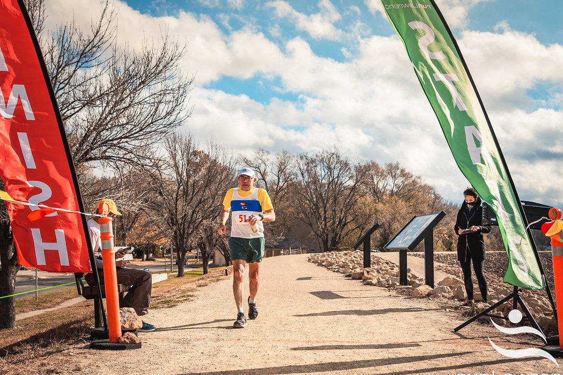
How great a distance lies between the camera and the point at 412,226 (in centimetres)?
897

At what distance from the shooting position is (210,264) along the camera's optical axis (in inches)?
2267

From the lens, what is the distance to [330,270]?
45.5 feet

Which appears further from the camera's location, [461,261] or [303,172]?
[303,172]

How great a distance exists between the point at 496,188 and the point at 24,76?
5.21m

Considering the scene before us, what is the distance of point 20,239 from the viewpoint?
4153 millimetres

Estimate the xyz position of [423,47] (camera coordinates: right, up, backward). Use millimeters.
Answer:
(1642, 1616, -4443)

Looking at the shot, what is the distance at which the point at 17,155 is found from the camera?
4.13 meters

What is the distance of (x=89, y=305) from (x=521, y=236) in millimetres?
14149

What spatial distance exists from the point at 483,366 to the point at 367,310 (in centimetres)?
277

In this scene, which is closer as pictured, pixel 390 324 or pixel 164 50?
pixel 390 324

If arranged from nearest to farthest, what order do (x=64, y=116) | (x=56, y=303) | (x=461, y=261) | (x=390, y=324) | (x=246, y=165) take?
(x=390, y=324), (x=461, y=261), (x=64, y=116), (x=56, y=303), (x=246, y=165)

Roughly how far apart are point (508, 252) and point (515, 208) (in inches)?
20.3

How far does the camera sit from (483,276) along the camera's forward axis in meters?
5.56

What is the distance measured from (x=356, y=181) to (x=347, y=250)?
21.1 meters

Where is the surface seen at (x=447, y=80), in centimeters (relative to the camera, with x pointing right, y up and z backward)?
(186, 120, -430)

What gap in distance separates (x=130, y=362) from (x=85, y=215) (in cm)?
175

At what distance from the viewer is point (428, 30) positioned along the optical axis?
177 inches

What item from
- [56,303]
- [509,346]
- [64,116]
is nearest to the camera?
[509,346]

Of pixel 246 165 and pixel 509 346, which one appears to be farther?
pixel 246 165

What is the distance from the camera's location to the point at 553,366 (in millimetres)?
3084

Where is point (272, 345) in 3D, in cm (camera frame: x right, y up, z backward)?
(-9, -158, -381)

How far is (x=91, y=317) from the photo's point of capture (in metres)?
5.45
